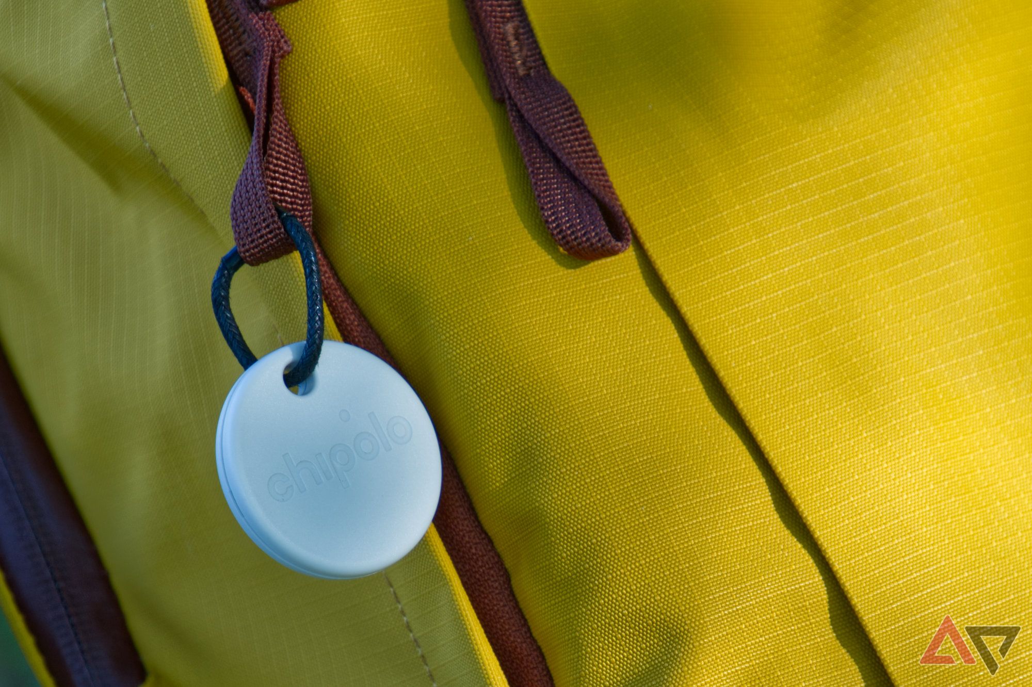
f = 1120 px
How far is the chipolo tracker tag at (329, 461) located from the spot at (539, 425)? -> 0.03 m
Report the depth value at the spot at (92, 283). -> It's about 0.22 m away.
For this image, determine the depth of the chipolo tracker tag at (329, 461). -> It's 0.18 m away.
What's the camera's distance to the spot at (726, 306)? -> I'd say 0.19 m.
